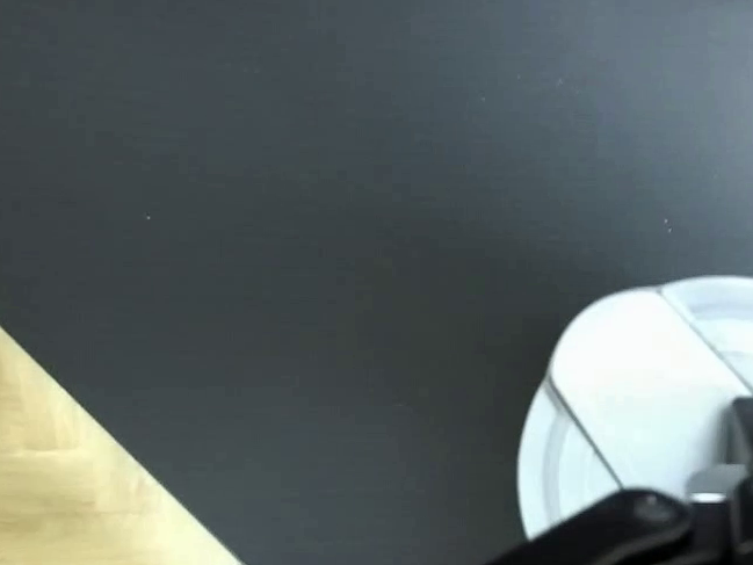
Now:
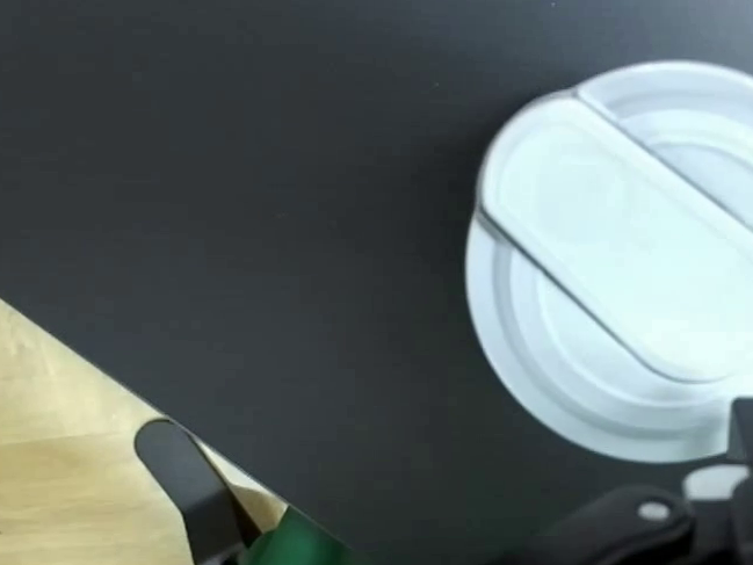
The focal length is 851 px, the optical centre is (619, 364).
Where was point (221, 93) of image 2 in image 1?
[359, 294]
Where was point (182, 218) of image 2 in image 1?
[308, 403]
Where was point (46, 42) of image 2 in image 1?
[218, 243]
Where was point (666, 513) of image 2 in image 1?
on the gripper
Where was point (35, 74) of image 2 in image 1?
[203, 270]
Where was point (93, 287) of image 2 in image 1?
[219, 460]
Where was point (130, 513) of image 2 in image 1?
out of view
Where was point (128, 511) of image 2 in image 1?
out of view
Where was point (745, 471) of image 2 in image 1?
on the gripper
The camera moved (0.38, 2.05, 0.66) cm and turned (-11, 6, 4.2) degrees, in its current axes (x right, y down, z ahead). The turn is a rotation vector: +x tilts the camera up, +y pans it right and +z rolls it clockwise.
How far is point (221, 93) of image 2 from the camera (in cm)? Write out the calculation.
Match in image 1: (359, 294)
Lens distortion: small
Without the rotation = (359, 294) rotated by (11, -6, -4.2) degrees = (236, 143)
Disparity in y = 143 − 93 = 50 px
Pixels from centre = 143 − 364 = -221 px
Depth = (focal length × move down − pixels from centre × move ahead) ÷ disparity = (851 × 2.05 − (-221) × 0.66) ÷ 50 = (1744.55 − (-145.86)) ÷ 50 = 1890.41 ÷ 50 = 37.8 cm
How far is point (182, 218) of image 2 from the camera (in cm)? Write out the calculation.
Match in image 1: (308, 403)
Lens distortion: small
Without the rotation = (308, 403) rotated by (11, -6, -4.2) degrees = (197, 264)
Disparity in y = 264 − 218 = 46 px
Pixels from centre = 264 − 364 = -100 px
Depth = (focal length × move down − pixels from centre × move ahead) ÷ disparity = (851 × 2.05 − (-100) × 0.66) ÷ 46 = (1744.55 − (-66)) ÷ 46 = 1810.55 ÷ 46 = 39.4 cm
